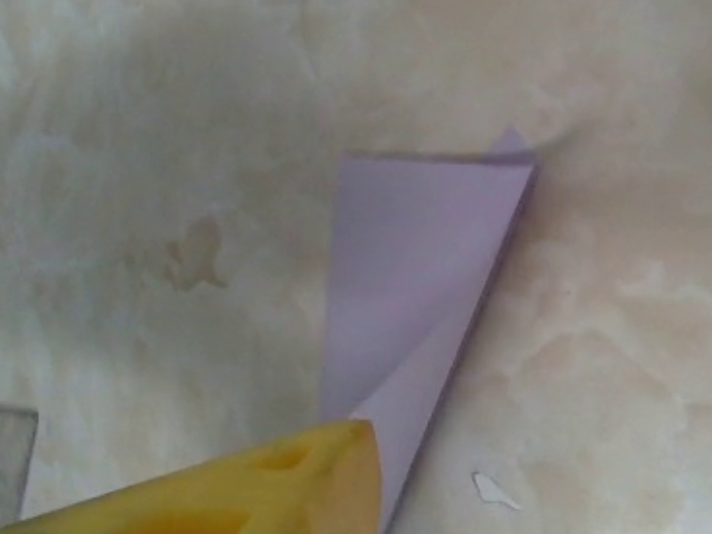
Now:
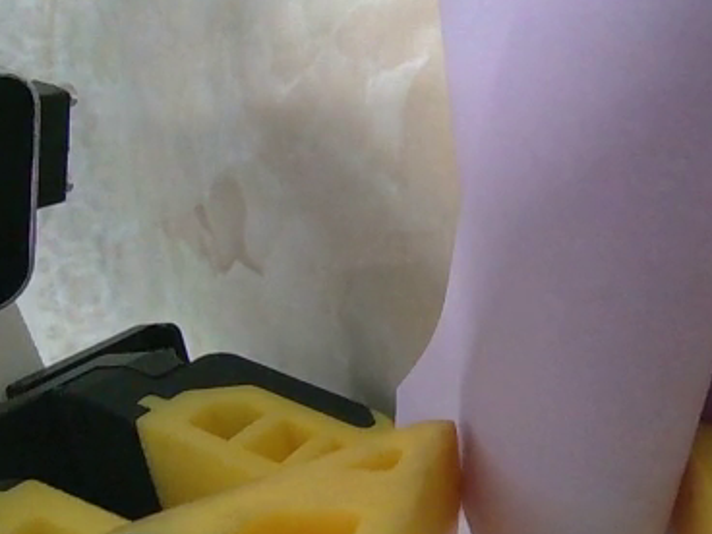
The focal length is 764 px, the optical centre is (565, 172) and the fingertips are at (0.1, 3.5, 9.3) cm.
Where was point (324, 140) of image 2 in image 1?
[300, 196]
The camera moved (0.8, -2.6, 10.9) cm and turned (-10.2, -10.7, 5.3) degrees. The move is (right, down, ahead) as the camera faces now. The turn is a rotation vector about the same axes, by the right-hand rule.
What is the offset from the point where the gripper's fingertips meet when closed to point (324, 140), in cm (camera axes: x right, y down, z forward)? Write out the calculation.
Same point in image 1: (300, 196)
Lens distortion: small
Corrected for the turn = (300, 196) rotated by (10.2, 10.7, -5.3) degrees = (448, 78)
Disparity in x = 448 - 324 = 124 px
Pixels from centre = 448 - 565 = -117 px
Depth = (focal length · move right - pixels from centre · move ahead) / disparity = (764 · 0.8 - (-117) · 10.9) / 124 = (611.2 - (-1275.3)) / 124 = 1886.5 / 124 = 15.2 cm
Right of the camera = (x - centre x) · depth / focal length = (324 - 565) · 15.2 / 764 = -4.8 cm
Down from the camera = (y - centre y) · depth / focal length = (140 - 172) · 15.2 / 764 = -0.6 cm
Offset = (right, down, depth) - fingertips = (-4.8, -0.6, 15.2) - (0.1, 3.5, 9.3) = (-4.9, -4.1, 5.9) cm
Is that point where the fingertips would close? no
